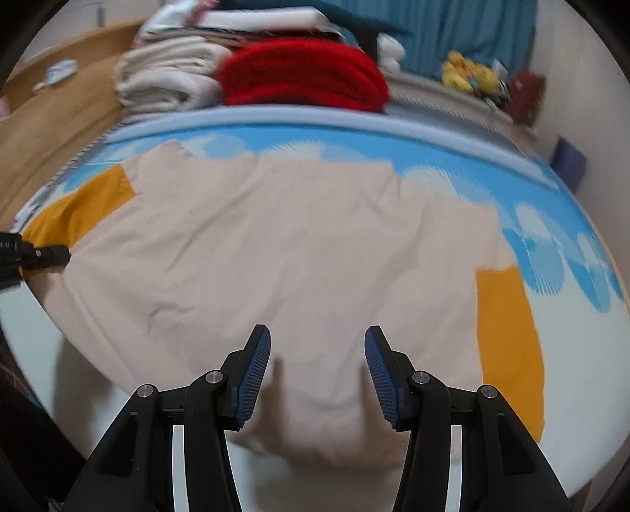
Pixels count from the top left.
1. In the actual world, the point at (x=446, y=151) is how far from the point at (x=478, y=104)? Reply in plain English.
I'd say 0.749 m.
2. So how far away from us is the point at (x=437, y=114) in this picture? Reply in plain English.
Somewhere near 0.884 m.
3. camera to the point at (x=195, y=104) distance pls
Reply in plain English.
Maybe 0.646 m.
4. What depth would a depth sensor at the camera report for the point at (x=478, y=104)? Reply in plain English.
The camera is 0.831 m from the point at (x=478, y=104).
